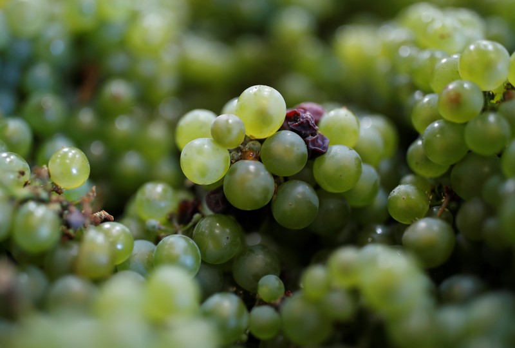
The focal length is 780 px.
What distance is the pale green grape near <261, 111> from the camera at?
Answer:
21.0 centimeters
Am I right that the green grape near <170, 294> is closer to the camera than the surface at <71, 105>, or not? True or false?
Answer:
true
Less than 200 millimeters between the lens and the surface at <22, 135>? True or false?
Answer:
false
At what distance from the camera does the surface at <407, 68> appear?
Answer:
25.0 centimeters
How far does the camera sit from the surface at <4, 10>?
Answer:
25.7 centimeters
